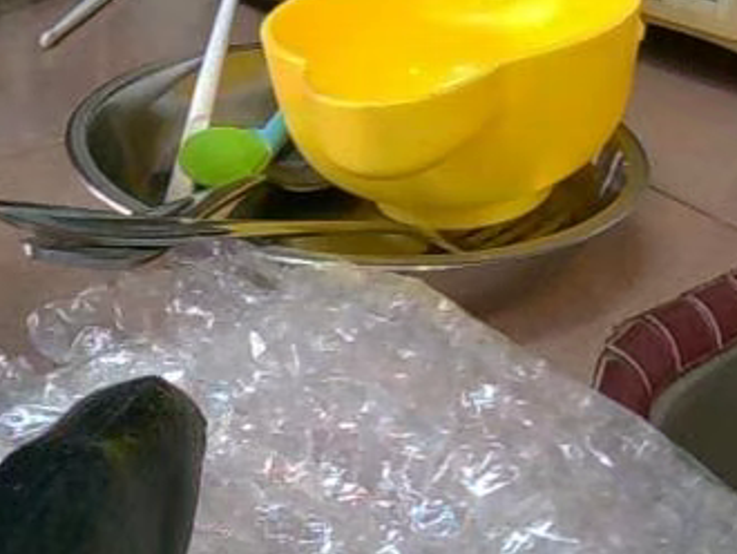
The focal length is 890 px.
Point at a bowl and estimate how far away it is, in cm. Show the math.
Pixel: (474, 132)
Opposite edges: (293, 138), (642, 33)
Span in pixels = sqrt((642 - 293)**2 + (138 - 33)**2) = 364 px
True span ~ 9.4 cm
Depth = focal length * true span / span in pixels = 890 * 9.4 / 364 = 23.0 cm
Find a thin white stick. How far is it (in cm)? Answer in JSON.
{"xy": [211, 72], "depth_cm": 27.7}
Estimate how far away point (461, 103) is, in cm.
20.7
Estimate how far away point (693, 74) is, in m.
0.398
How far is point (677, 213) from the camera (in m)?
0.292
